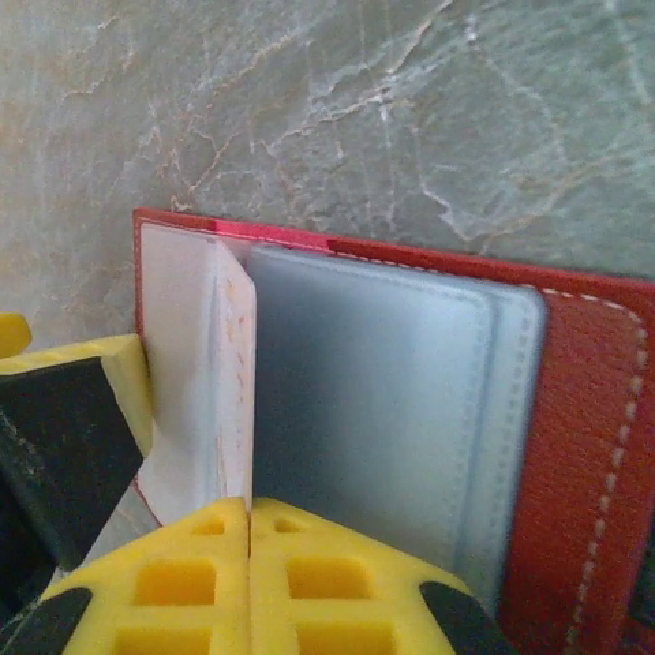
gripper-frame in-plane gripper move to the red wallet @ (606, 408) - 4.3 cm to the right / 3.5 cm up
